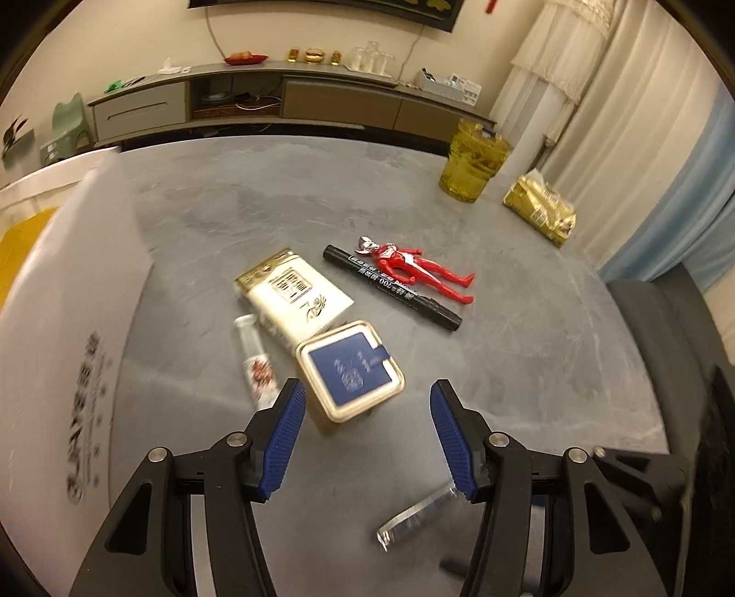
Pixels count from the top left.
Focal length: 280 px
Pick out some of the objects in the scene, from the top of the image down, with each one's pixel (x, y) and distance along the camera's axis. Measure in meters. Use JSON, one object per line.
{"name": "yellow glass cup", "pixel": [477, 154], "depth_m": 0.321}
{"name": "gold snack package", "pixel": [541, 206], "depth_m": 0.390}
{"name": "red toy figure", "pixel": [388, 256], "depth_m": 0.254}
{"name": "black marker pen", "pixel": [430, 308], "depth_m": 0.234}
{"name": "blue square tin", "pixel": [348, 369], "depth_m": 0.147}
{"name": "small glass vial", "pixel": [259, 373], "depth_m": 0.171}

